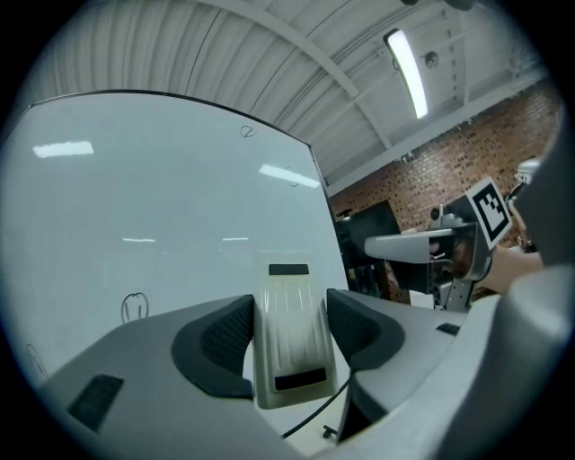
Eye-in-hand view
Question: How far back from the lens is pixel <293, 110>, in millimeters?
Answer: I'd say 1213 mm.

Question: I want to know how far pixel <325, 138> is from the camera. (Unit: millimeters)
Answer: It's about 1722 mm away.

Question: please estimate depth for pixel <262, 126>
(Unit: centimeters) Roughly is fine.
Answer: Roughly 37 cm.

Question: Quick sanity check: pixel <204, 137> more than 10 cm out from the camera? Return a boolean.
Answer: True

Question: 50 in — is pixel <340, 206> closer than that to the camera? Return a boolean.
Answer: False

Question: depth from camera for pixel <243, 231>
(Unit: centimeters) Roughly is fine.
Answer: The camera is 24 cm from pixel <243, 231>.

